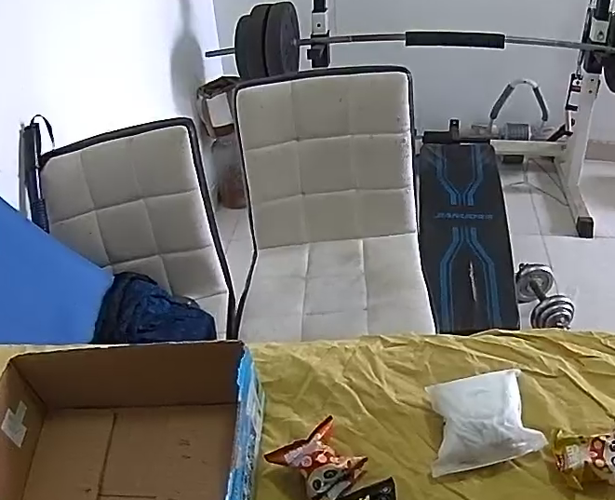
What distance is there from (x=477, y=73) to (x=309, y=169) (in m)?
1.158

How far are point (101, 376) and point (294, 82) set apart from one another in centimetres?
77.8

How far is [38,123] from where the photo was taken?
1162 mm

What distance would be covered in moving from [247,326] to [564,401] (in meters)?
0.741

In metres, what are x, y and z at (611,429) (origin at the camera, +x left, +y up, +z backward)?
(-0.337, -0.195, -0.552)

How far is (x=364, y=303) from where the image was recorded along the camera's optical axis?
121.1 cm

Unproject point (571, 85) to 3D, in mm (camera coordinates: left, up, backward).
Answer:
(-957, 677, -1988)

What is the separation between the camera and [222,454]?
614 mm

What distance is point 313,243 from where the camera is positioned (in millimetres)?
1395

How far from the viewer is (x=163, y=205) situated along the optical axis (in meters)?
1.203

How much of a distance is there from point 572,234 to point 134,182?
151.7 cm

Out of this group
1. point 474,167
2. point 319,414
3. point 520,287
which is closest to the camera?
point 319,414

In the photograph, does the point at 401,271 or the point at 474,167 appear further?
the point at 474,167

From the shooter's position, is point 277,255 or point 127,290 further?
point 277,255

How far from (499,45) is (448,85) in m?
0.420

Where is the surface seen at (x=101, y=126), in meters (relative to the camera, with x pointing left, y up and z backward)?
(0.580, 0.359, -1.508)

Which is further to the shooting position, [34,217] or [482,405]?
[34,217]

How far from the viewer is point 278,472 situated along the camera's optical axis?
1.945 ft

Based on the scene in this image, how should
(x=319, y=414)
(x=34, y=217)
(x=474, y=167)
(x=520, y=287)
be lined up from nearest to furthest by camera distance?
(x=319, y=414), (x=34, y=217), (x=520, y=287), (x=474, y=167)

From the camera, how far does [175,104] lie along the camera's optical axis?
6.597ft

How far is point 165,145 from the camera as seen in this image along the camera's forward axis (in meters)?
1.147

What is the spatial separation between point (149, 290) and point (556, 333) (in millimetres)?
865

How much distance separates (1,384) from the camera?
2.042 ft
